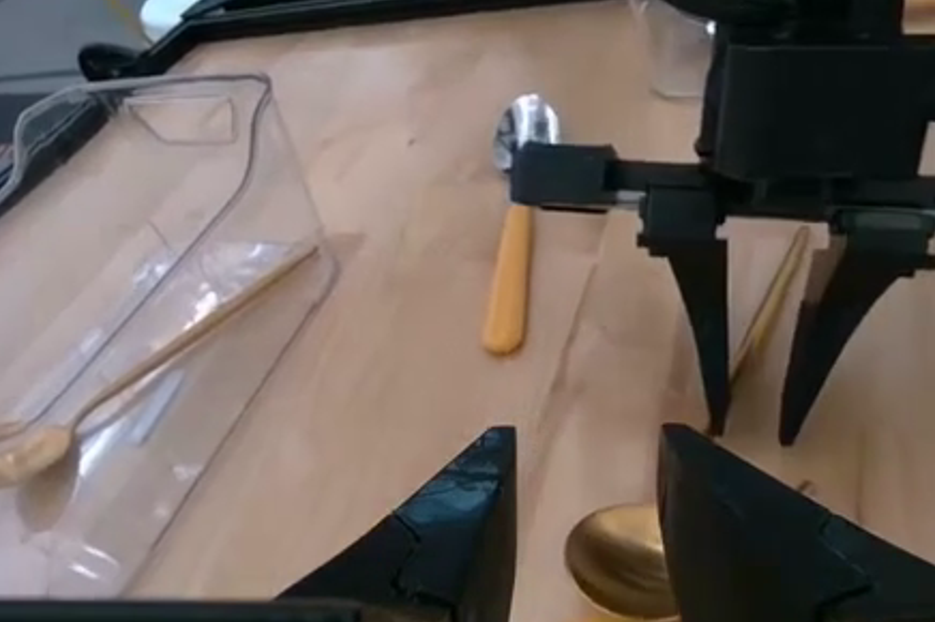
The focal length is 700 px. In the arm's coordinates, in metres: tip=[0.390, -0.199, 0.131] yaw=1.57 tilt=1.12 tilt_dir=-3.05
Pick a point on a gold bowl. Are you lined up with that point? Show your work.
Gold bowl: pixel (629, 560)
Spot straight below the gripper: below the picture
Gap right in the picture ≈ 0.007 m
Gap up in the picture ≈ 0.047 m
Picture right, in the arm's axes = (cos(yaw), sin(yaw)) = (cos(1.57), sin(1.57)) = (0.001, 1.000)
Picture up, in the arm's axes = (-sin(yaw), cos(yaw)) = (-1.000, 0.001)
Move = gap right · picture right + gap up · picture up = 0.007 · (0.001, 1.000) + 0.047 · (-1.000, 0.001) = (-0.047, 0.007) m
Target = tip + move = (0.390, -0.199) + (-0.047, 0.007) = (0.343, -0.192) m
Length of the move = √((-0.047)² + 0.007²) = 0.048 m
Lined up (within 0.02 m)? 0.048 ≥ 0.02, so no
